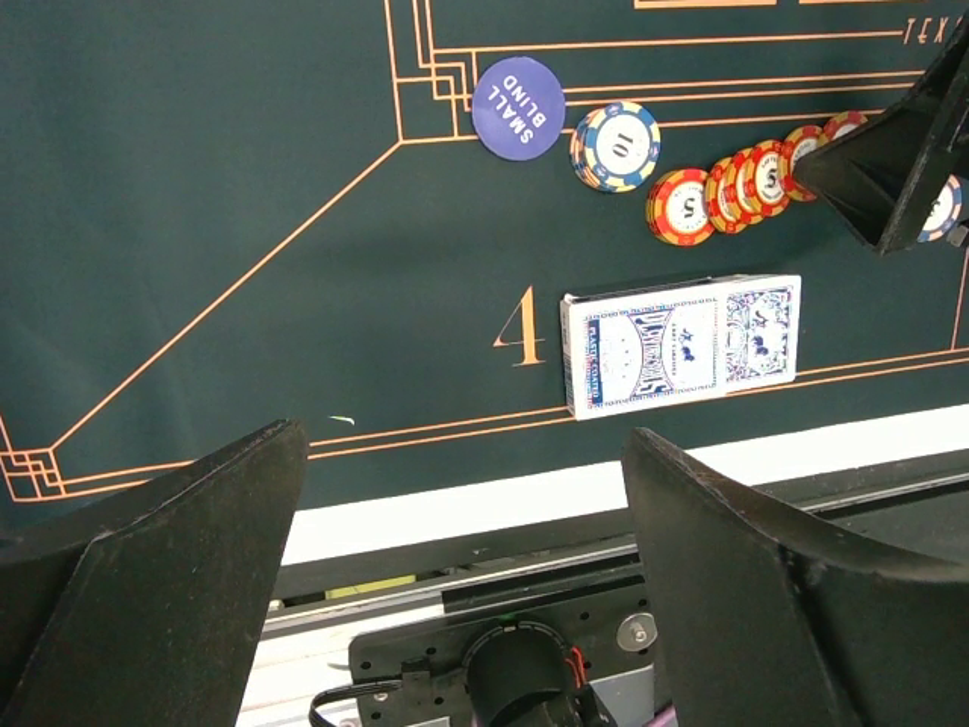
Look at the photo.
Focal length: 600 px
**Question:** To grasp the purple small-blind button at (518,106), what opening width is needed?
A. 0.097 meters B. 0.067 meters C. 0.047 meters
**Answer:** C

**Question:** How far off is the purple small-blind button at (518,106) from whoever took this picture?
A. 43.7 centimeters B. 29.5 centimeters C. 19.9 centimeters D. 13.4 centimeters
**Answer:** B

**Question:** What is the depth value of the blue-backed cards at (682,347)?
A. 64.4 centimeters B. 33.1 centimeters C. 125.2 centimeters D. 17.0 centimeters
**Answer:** B

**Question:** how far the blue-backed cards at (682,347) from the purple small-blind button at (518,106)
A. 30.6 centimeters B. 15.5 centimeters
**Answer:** B

